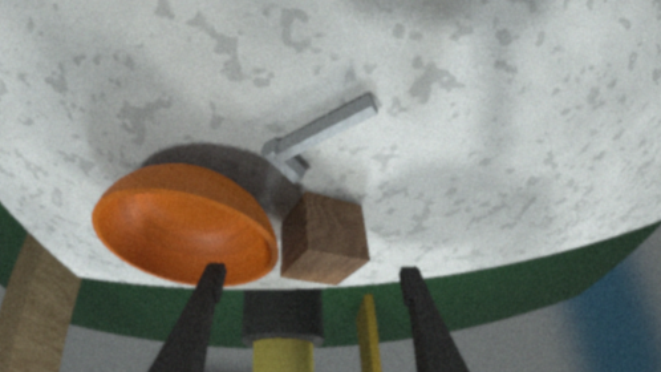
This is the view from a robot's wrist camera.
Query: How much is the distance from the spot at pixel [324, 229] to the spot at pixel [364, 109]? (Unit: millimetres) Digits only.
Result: 59
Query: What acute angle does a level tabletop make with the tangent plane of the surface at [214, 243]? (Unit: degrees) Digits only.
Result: 46
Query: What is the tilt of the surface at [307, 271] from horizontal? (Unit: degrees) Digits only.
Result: 0
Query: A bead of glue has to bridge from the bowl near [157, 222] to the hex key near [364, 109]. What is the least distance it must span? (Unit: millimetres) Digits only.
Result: 15
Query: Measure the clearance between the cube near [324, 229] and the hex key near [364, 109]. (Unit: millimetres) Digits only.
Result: 15
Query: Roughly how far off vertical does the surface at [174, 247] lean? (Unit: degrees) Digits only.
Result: 36
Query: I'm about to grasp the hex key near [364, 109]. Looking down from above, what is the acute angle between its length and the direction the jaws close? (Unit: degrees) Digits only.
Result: 34
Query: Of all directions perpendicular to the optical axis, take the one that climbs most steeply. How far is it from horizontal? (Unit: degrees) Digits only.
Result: 51
